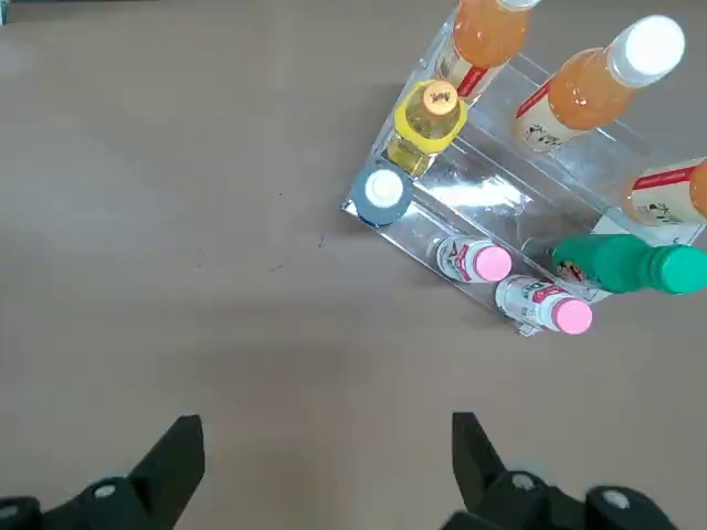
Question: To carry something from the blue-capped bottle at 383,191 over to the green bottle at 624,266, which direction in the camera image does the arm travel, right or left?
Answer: Right.

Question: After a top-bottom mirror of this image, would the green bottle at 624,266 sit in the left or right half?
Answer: Right.

